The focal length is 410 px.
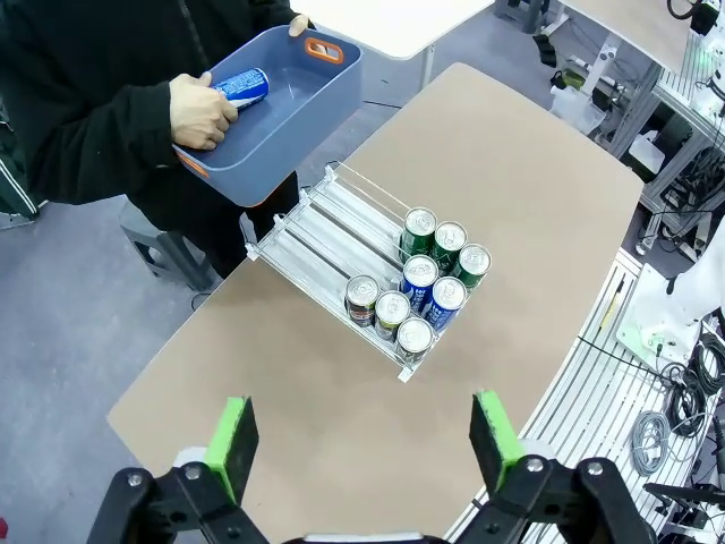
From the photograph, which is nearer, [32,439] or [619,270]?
[619,270]

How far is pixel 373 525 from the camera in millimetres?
586

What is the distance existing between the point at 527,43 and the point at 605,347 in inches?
98.12

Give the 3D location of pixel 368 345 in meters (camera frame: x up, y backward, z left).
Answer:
(-0.123, -0.703, -0.007)

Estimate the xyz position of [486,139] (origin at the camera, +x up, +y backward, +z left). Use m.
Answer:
(0.311, -0.878, -0.281)

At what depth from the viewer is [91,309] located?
1.62 metres

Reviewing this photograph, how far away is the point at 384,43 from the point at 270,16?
0.50 m

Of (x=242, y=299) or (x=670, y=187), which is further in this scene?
(x=670, y=187)

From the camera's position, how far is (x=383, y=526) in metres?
0.58

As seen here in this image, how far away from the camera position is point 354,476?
2.029ft

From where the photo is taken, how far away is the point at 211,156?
55.9cm

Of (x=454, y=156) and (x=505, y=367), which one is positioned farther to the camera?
(x=454, y=156)

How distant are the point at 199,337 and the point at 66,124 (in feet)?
1.44

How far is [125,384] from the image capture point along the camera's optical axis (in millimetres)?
1496

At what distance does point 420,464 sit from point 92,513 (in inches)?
62.45

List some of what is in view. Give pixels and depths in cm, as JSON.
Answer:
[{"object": "white dispenser", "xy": [312, 226], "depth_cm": 78.2}]

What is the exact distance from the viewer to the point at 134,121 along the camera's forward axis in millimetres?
463

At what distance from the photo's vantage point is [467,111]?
0.91 m
